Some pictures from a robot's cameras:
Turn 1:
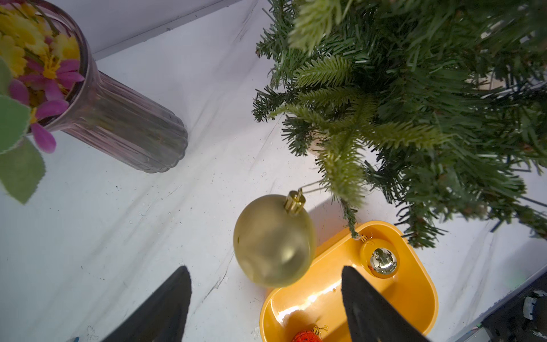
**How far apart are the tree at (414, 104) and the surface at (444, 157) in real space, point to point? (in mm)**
Around 47 millimeters, point to point.

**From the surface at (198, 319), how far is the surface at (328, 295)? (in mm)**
218 millimeters or so.

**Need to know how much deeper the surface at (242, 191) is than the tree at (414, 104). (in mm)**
Roughly 215 millimeters.

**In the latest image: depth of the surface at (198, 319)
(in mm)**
It's 312 millimeters away.

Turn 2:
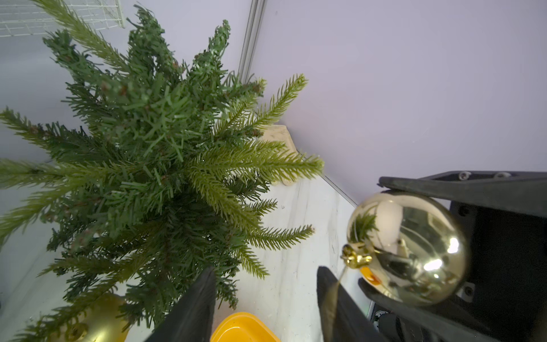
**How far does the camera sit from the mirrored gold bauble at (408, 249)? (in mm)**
Depth: 92 millimeters.

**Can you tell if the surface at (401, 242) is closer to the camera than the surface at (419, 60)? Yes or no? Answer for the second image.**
Yes.

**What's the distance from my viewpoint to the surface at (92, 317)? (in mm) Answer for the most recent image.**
The depth is 160 millimeters.

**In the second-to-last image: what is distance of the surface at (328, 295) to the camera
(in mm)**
327 millimeters from the camera.

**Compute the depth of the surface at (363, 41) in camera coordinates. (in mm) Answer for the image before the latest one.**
Roughly 160 millimeters from the viewpoint.

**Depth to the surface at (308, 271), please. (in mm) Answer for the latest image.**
I'd estimate 463 millimeters.

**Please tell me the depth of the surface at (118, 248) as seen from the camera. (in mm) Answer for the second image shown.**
It's about 213 millimeters away.

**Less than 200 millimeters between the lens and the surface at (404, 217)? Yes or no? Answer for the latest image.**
Yes.

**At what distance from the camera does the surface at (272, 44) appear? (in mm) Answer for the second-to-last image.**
It's 164 millimeters away.

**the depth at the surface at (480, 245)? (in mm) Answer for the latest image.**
Looks like 126 millimeters.

